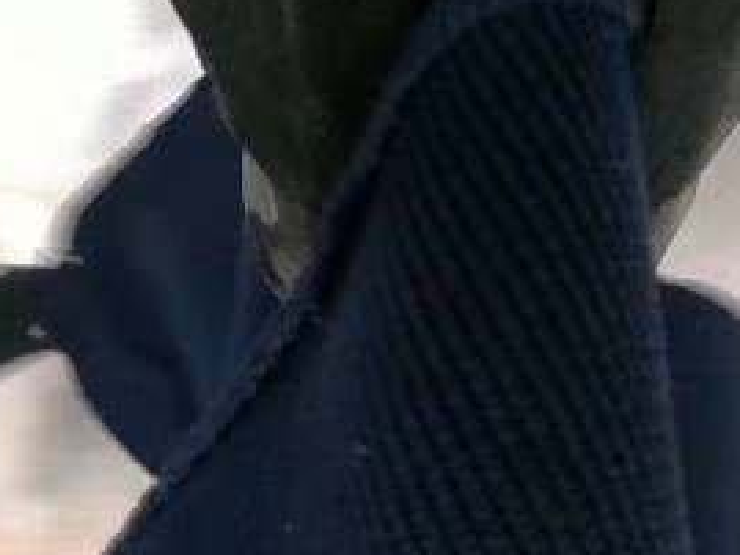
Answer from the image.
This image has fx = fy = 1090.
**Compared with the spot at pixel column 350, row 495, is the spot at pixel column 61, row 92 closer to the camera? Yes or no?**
no

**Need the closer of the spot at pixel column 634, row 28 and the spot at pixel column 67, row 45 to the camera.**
The spot at pixel column 634, row 28 is closest.

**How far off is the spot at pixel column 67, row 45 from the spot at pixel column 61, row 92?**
It's about 3.4 cm.

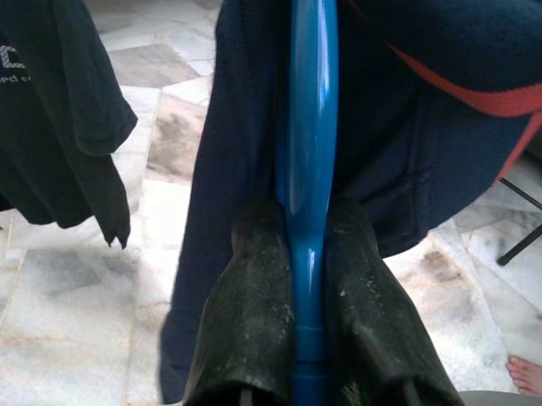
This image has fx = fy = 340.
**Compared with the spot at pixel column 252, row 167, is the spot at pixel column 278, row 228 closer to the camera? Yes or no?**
yes

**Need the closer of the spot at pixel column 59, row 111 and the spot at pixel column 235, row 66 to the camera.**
The spot at pixel column 235, row 66 is closest.

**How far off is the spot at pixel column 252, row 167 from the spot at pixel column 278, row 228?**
It's about 3.3 cm.

